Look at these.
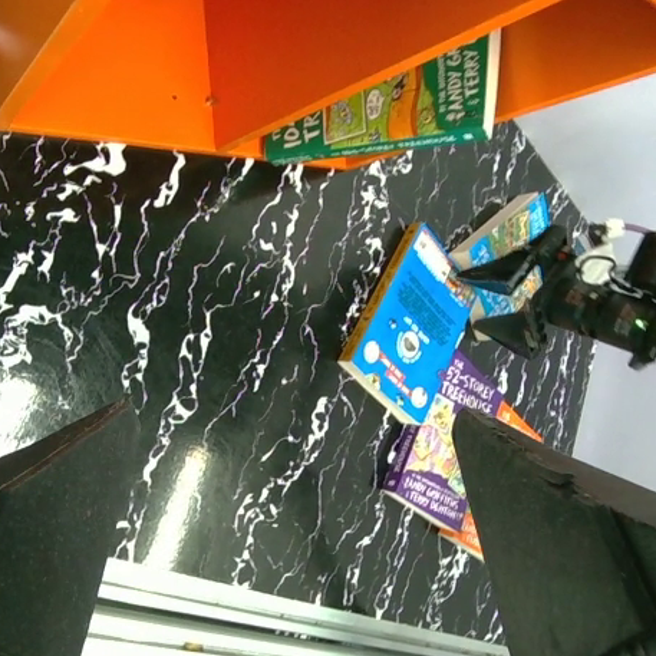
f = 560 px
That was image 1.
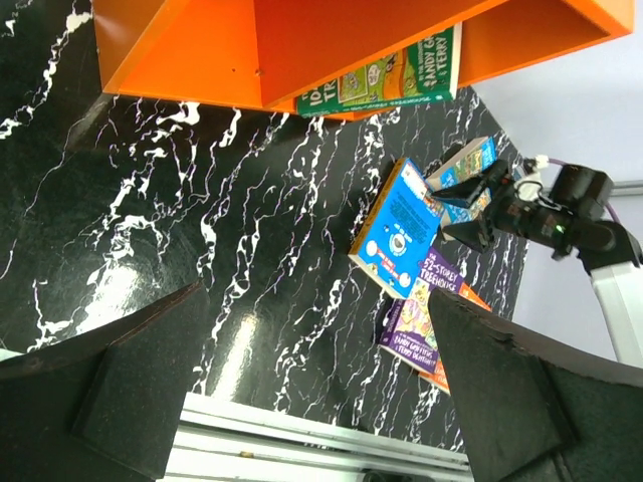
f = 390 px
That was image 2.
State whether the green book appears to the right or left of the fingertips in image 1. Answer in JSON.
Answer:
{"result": "right"}
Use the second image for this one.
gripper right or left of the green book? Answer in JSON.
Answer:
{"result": "left"}
